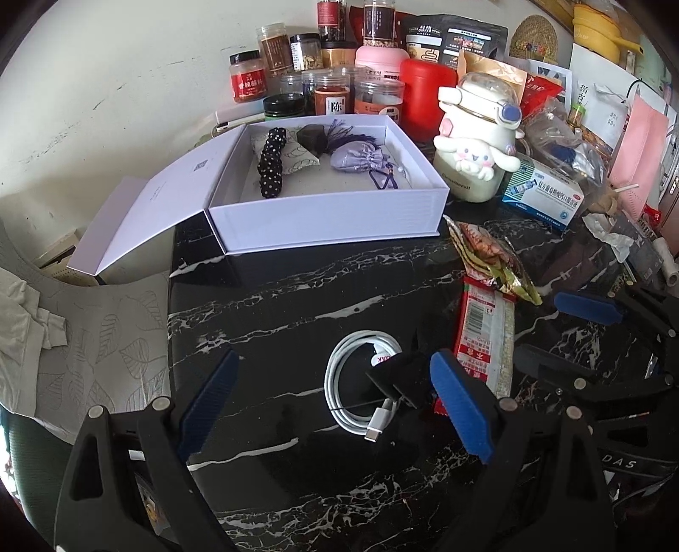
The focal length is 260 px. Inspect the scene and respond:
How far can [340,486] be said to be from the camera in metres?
0.13

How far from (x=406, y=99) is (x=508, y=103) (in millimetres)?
227

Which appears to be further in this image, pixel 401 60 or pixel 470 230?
pixel 401 60

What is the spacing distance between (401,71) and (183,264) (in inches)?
17.98

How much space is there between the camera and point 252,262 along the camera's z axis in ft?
0.81

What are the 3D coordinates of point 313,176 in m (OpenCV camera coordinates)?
(-0.029, -0.131, 0.333)

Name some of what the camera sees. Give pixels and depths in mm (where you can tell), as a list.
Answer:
- dotted scrunchie (272, 163): 292 mm
- lilac pouch (361, 157): 315 mm
- white box (326, 221): 237 mm
- black marble table (297, 297): 223 mm
- coiled white cable (361, 382)

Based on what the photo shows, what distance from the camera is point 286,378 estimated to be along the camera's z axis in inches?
7.03

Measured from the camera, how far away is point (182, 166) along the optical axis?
0.32 meters

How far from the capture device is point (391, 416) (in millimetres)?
149

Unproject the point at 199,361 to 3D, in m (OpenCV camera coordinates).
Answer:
(-0.111, 0.072, 0.184)

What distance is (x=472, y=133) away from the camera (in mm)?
230

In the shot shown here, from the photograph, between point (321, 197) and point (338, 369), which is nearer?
point (338, 369)

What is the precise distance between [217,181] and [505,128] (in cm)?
31.6

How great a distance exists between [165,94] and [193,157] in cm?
26.2

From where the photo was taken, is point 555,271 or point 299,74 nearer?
point 555,271

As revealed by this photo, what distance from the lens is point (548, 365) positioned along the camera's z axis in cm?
9.8

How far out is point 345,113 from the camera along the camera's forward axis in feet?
1.26
